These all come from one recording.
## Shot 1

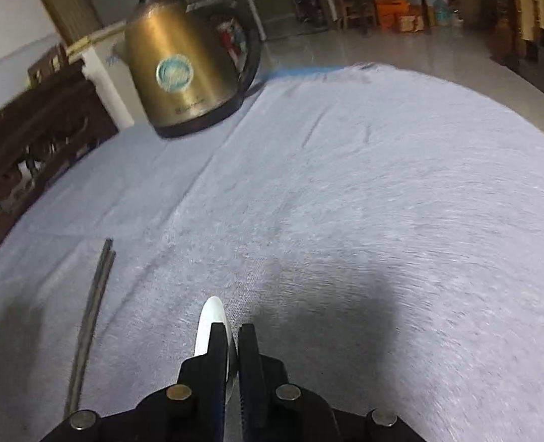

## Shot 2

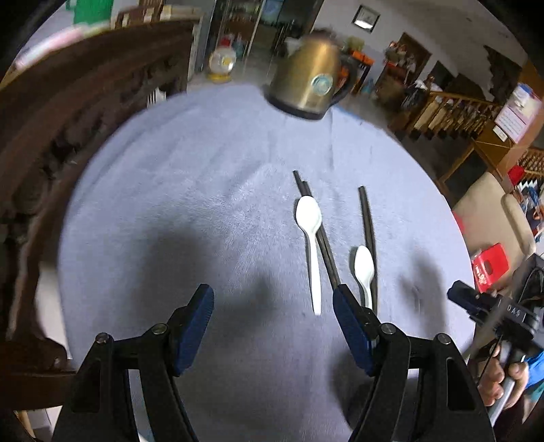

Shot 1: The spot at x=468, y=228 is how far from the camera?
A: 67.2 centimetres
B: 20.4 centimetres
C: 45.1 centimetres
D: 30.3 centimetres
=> B
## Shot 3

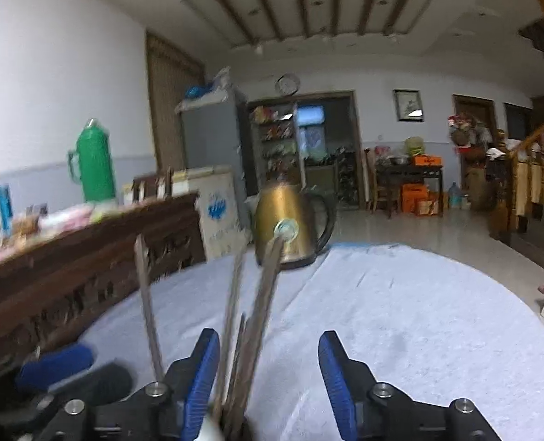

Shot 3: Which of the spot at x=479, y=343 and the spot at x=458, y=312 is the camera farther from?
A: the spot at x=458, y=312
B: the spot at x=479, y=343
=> A
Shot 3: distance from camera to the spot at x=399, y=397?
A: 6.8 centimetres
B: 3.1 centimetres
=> A
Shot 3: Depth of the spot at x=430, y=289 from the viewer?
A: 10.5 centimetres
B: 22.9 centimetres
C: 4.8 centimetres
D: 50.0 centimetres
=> D
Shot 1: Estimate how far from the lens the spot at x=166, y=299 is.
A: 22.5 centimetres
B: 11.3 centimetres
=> A
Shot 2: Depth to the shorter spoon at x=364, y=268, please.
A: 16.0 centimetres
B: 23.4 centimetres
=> B
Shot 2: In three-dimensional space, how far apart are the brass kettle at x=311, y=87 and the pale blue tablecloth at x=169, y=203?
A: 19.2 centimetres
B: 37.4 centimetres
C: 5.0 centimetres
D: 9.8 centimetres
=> B
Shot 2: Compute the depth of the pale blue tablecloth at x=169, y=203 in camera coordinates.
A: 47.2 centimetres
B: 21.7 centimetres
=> B
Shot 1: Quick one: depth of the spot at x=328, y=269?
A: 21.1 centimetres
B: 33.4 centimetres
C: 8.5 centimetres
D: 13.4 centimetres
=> A
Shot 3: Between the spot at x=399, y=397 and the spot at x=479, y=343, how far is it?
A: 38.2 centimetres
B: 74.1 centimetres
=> A
